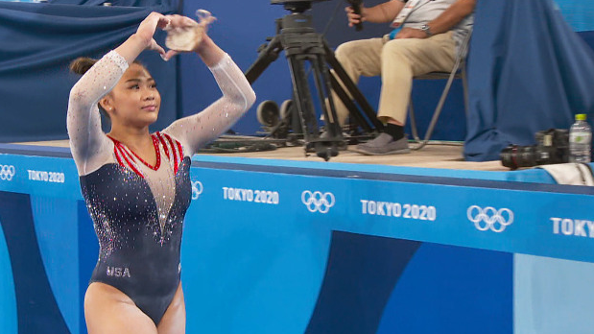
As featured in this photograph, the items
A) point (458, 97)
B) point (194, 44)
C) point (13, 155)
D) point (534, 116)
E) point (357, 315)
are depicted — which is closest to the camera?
point (194, 44)

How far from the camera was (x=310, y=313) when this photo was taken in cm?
692

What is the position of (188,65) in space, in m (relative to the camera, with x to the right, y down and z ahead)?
(-0.96, -0.89, 15.03)

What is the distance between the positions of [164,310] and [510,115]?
299 cm

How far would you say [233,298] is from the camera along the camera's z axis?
296 inches

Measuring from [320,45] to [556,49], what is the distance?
1.18 meters

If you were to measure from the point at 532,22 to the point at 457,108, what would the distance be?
3.51 metres

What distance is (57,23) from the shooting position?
1242 cm

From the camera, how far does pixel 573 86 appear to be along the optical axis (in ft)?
26.9

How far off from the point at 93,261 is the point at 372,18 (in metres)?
2.52

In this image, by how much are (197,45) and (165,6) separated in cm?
993

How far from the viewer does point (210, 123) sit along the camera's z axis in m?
5.61

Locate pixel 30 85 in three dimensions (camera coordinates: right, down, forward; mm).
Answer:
(-1950, -593, 12420)

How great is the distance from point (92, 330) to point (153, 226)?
0.40m

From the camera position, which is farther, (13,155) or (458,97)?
(458,97)

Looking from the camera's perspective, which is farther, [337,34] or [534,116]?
[337,34]

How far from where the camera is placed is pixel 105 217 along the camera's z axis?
207 inches

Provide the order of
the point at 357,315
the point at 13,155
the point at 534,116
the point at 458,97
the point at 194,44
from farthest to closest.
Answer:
1. the point at 458,97
2. the point at 13,155
3. the point at 534,116
4. the point at 357,315
5. the point at 194,44

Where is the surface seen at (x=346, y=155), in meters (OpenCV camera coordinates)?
(0.25, -0.06, 8.65)

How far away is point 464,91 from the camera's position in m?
10.1

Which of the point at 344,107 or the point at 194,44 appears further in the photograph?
the point at 344,107

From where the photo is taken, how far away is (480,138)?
7921 millimetres

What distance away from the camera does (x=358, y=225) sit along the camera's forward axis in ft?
21.5
